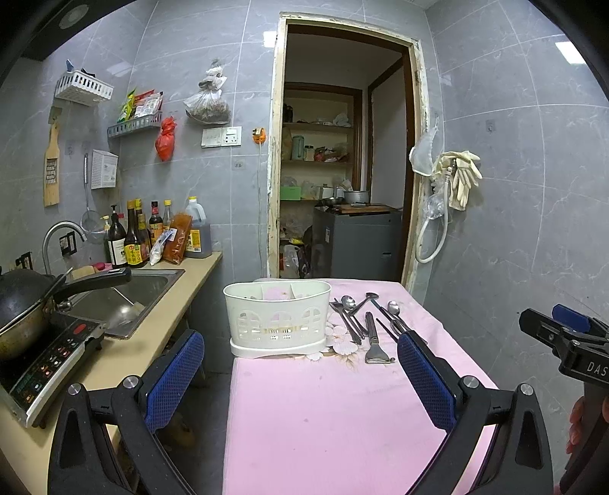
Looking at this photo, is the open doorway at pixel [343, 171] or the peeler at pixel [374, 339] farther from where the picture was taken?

the open doorway

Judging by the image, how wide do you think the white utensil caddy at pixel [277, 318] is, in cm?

around 17.4cm

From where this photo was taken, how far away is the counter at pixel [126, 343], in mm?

around 365mm

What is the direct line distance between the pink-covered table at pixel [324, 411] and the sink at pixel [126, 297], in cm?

around 76.3cm

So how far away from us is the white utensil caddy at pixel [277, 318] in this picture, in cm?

around 37.5cm

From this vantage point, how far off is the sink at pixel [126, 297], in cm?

around 66.4cm

